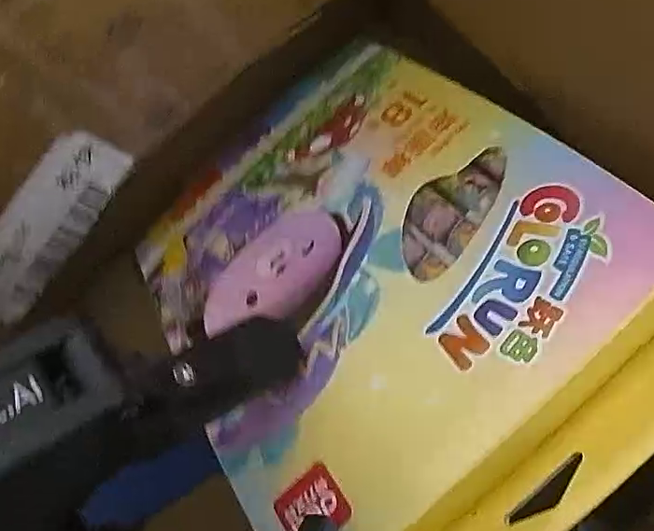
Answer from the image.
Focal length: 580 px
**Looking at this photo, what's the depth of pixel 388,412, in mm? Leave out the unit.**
131

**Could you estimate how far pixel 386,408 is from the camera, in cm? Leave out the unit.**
13.1

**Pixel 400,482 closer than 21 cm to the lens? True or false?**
True.

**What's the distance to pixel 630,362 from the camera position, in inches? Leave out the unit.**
4.7

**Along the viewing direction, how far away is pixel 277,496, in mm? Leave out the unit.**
135

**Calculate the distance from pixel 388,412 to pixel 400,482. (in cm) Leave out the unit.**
1.7

